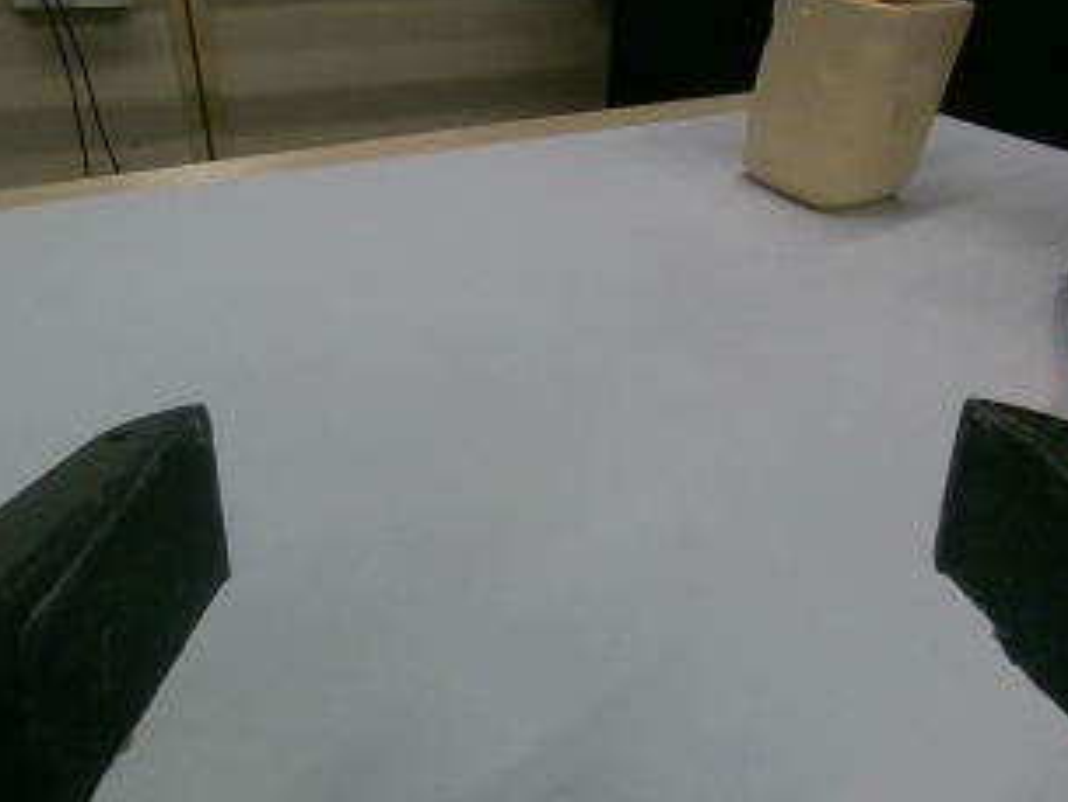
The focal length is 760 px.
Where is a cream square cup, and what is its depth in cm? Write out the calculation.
Location: (856, 57)
Edges: (825, 209), (874, 5)
Span in pixels = √((874 - 825)² + (209 - 5)²) = 210 px
Actual span ≈ 10.4 cm
Distance = focal length × actual span / span in pixels = 760 × 10.4 / 210 = 37.6 cm
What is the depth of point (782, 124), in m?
0.428
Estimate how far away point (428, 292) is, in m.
0.328
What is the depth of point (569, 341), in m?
0.302
